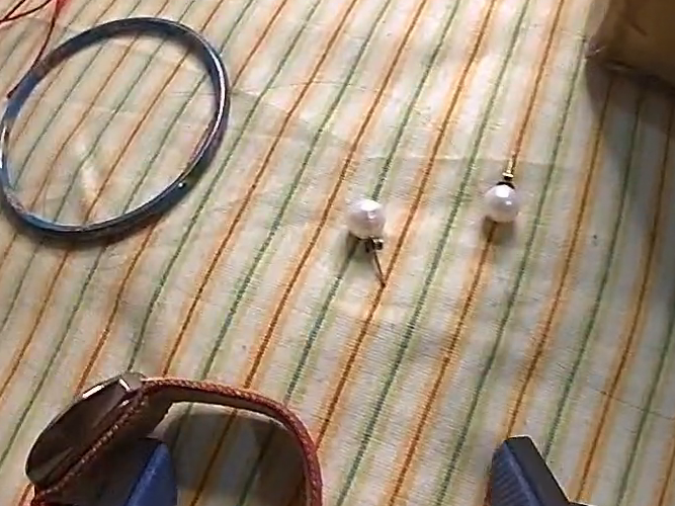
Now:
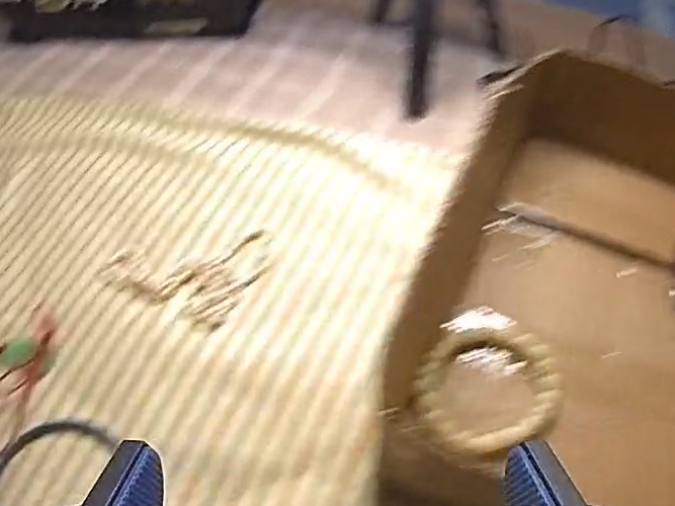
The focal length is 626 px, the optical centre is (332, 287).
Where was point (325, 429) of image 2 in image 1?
[501, 4]
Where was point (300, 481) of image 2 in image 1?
[477, 64]
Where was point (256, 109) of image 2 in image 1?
out of view
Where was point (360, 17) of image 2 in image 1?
out of view
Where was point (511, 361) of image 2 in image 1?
out of view
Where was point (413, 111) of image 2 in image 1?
out of view
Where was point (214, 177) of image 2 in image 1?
out of view
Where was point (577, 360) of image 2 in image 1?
out of view
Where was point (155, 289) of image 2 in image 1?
out of view
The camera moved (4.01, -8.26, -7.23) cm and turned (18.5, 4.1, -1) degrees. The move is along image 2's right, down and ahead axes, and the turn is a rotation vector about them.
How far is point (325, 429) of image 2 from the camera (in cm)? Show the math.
In image 1: (501, 4)
Lens distortion: too large to triangulate
Estimated depth: about 25.2 cm
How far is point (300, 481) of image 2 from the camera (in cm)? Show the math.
In image 1: (477, 64)
Lens distortion: too large to triangulate
Estimated depth: about 23.9 cm
